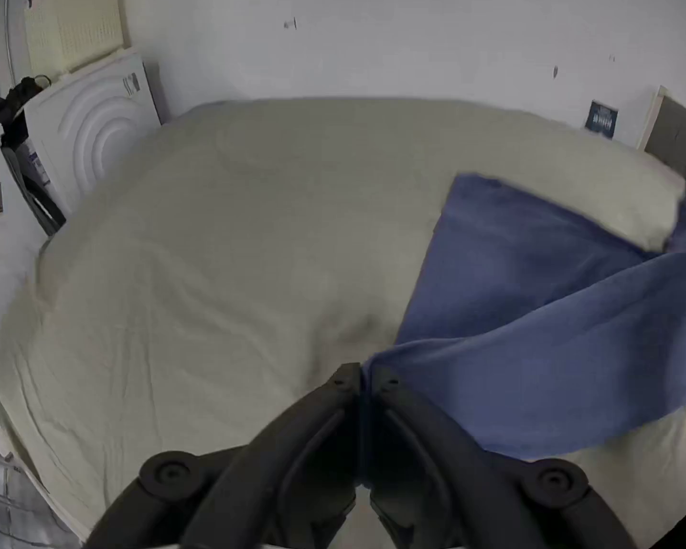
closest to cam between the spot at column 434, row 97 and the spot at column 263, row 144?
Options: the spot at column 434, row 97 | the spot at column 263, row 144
the spot at column 263, row 144
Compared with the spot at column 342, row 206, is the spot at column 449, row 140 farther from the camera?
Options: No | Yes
Yes
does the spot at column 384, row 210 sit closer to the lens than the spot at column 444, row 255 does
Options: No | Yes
No
